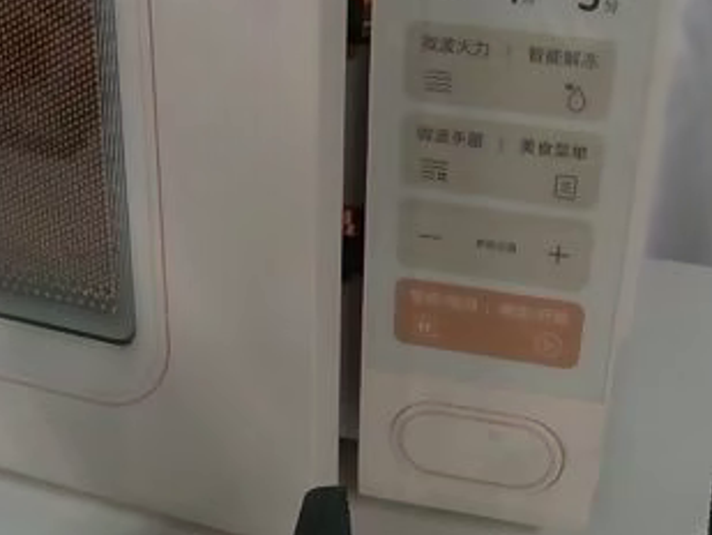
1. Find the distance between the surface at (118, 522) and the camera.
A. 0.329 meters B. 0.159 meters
A
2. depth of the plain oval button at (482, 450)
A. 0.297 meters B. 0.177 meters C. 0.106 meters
A
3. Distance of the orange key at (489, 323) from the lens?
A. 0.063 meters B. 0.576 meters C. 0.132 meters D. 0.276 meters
D
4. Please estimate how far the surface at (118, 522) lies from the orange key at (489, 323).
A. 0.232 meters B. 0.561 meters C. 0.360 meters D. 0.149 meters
D
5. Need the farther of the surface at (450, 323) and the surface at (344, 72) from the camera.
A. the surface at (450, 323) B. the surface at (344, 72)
A
